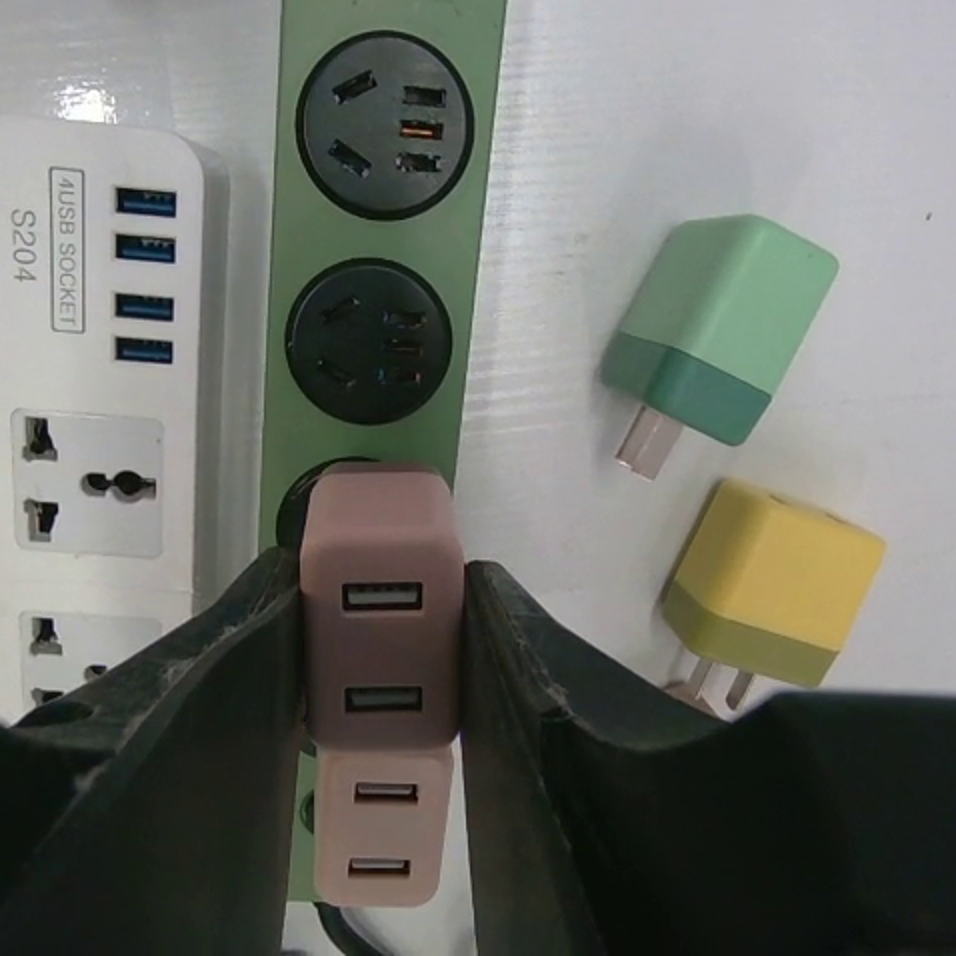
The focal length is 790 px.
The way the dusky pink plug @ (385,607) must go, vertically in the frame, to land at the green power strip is up.
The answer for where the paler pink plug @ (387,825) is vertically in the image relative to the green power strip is down.
